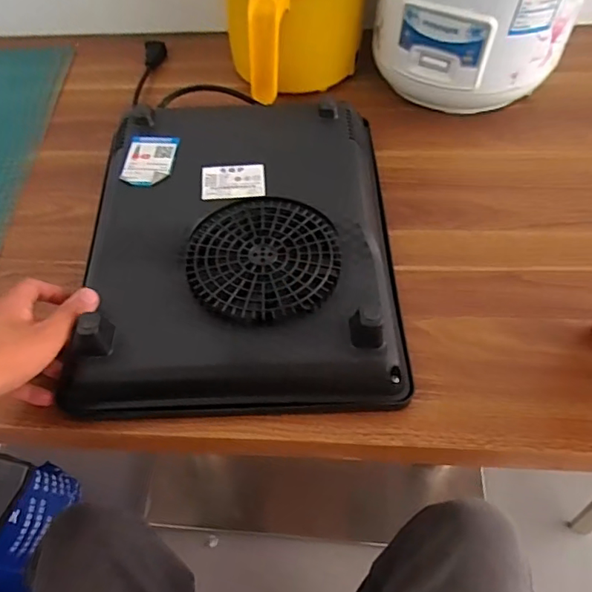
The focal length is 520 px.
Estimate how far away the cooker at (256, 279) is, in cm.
45.6
